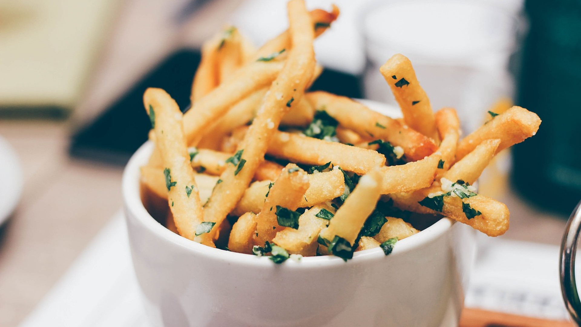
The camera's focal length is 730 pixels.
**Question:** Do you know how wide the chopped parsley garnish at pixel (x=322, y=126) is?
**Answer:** 1.3 cm

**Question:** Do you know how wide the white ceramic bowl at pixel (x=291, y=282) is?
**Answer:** 9.9 cm

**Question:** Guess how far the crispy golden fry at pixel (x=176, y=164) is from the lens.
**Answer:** 23.7 cm

